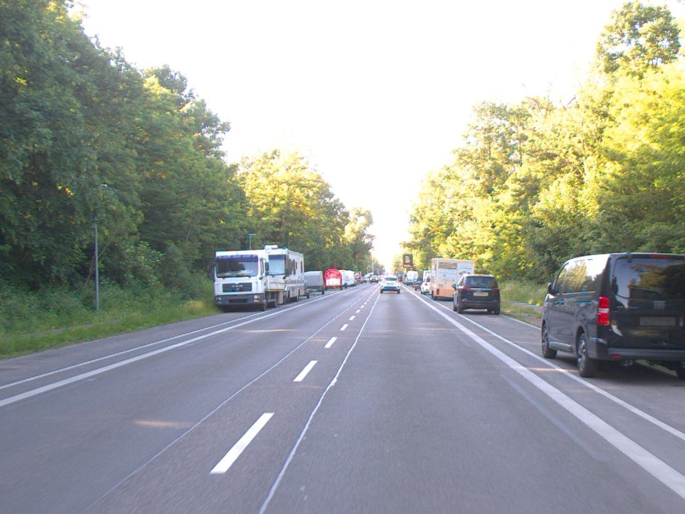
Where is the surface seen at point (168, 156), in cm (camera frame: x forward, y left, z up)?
(5476, 1077, 594)

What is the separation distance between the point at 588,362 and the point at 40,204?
2750cm

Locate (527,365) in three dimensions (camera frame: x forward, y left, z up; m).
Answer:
(14.95, -3.27, -1.83)

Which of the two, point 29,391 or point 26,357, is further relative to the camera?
point 26,357

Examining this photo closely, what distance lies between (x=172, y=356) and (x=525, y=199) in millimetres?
43796

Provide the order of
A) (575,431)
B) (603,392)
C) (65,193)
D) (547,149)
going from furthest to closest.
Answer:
1. (547,149)
2. (65,193)
3. (603,392)
4. (575,431)

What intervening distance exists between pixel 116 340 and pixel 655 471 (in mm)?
18693

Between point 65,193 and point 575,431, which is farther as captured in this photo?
point 65,193

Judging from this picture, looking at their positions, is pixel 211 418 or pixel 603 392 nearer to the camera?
pixel 211 418

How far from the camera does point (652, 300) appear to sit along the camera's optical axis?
491 inches

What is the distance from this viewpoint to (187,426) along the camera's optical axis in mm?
9023

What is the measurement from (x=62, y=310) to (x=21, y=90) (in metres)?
9.80

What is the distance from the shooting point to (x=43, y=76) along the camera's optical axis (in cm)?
2744

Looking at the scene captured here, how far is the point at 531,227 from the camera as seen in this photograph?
169 ft

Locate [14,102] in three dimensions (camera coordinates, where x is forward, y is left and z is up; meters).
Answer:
(27.22, 9.98, 4.49)

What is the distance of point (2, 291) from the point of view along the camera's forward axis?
3228cm

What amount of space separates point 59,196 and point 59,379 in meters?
30.2

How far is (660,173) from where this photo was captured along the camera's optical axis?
26303 mm

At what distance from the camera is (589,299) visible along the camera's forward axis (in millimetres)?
12809

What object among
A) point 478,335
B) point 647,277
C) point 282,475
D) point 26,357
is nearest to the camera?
point 282,475

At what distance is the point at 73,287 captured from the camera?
41898 mm

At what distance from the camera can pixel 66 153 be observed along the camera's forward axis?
1380 inches

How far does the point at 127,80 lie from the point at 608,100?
96.4 feet
